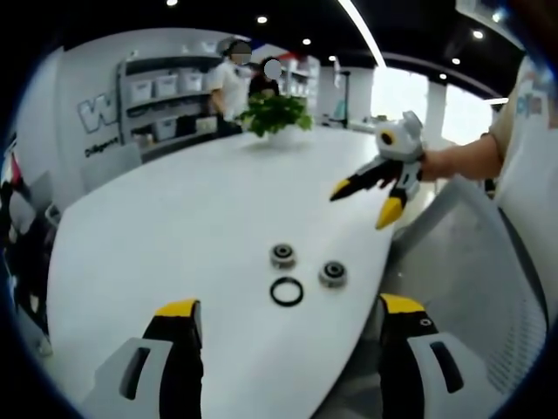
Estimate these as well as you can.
When the surface at x=282, y=122 and the surface at x=278, y=229 are compared by distance to the camera, the closer is the surface at x=278, y=229.
The distance from the camera to the surface at x=417, y=241 is 27.9cm.
Of the surface at x=434, y=160 and the surface at x=153, y=106, the more remote from the camera is the surface at x=153, y=106.
